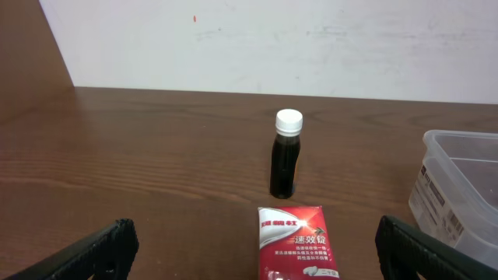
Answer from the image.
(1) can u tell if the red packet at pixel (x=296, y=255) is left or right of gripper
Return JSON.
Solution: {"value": "right"}
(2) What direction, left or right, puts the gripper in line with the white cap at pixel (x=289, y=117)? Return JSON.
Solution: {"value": "right"}
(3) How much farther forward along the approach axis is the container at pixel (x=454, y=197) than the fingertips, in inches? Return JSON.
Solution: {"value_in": 4.4}
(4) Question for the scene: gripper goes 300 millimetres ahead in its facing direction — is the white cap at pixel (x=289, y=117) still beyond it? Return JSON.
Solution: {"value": false}
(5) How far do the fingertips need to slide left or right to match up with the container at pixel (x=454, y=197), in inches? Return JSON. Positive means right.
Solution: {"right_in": 7.3}
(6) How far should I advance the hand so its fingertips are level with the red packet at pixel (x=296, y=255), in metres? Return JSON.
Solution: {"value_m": 0.086}
